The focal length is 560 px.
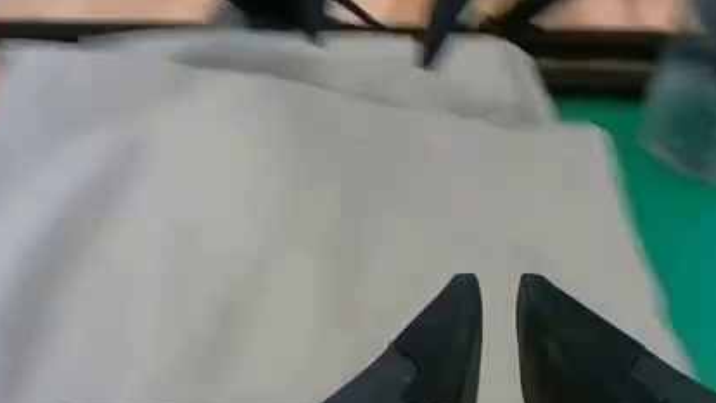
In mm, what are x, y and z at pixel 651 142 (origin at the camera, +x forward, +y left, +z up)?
(364, -202, 41)

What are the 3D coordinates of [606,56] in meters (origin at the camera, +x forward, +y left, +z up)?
(0.403, -0.188, 0.110)

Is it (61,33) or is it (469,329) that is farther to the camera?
(61,33)

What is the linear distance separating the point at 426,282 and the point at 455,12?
153mm

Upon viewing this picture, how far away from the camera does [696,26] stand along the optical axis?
0.324 metres

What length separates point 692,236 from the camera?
31.5cm

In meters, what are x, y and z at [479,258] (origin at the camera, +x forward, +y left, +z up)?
(0.289, -0.065, -0.030)

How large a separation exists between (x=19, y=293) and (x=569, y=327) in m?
0.292

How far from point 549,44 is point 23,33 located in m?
0.434

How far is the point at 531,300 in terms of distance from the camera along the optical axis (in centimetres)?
8.8

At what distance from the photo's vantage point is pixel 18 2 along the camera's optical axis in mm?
518

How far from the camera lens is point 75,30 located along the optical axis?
1.625ft

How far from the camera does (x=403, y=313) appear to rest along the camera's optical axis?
27.5cm

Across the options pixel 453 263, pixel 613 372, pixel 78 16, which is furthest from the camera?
pixel 78 16

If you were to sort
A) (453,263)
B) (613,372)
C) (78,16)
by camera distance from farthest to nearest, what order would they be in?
(78,16) > (453,263) > (613,372)

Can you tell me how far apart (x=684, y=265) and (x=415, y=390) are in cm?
30.2

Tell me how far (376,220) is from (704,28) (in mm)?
235

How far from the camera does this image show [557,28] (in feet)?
1.335

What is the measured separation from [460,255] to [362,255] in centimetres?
5.2

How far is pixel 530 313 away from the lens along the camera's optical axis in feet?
0.282

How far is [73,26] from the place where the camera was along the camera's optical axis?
1.620 feet

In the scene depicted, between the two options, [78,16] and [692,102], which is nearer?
[692,102]

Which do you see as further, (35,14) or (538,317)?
(35,14)
